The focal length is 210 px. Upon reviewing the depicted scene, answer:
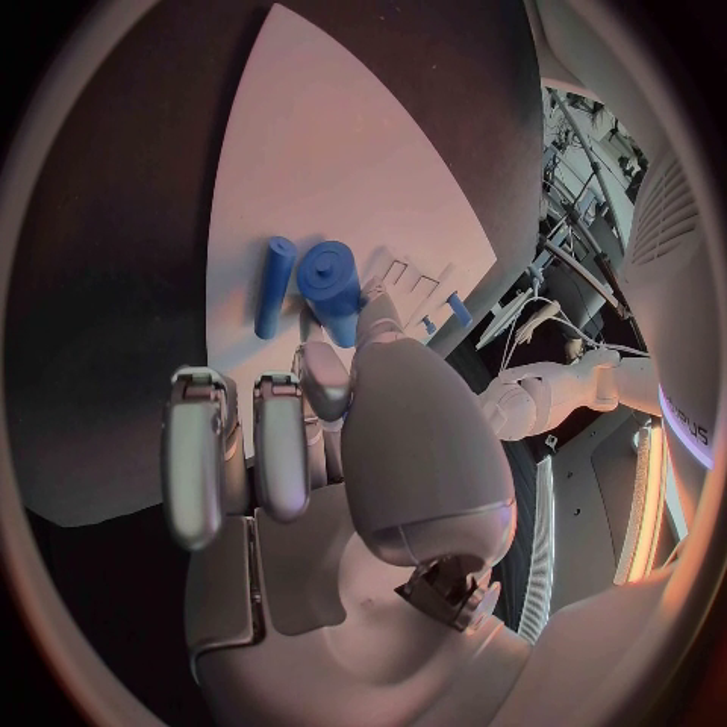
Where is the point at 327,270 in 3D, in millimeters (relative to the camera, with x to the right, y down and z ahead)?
(-16, -39, 102)

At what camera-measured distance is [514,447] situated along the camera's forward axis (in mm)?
1845

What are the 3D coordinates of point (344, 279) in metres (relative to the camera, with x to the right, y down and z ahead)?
(-0.007, -0.034, 0.102)

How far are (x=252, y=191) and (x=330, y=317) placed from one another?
0.066 metres

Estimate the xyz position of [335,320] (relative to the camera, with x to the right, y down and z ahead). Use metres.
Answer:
(-0.013, -0.019, 0.115)

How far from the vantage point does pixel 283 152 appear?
0.213 feet

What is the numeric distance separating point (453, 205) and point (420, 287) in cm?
6.7

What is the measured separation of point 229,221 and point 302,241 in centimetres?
4.0

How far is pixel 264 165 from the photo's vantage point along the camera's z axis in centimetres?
6.4

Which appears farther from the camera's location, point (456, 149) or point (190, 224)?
point (456, 149)

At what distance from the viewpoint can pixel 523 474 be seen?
172.3 cm

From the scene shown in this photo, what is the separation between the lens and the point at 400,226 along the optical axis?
13.4 cm

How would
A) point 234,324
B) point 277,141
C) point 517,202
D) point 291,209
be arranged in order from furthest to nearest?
point 517,202 → point 234,324 → point 291,209 → point 277,141

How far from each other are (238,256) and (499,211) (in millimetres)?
276

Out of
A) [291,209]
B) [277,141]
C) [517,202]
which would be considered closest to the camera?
[277,141]

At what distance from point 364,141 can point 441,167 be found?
67 millimetres

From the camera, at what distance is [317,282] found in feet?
0.341

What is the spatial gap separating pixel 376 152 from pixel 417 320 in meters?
0.197

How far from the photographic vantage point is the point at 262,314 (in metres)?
0.104

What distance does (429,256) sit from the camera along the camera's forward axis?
18.0cm

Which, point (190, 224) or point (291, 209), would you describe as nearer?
point (190, 224)

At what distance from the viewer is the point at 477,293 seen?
0.370 meters

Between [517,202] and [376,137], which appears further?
[517,202]
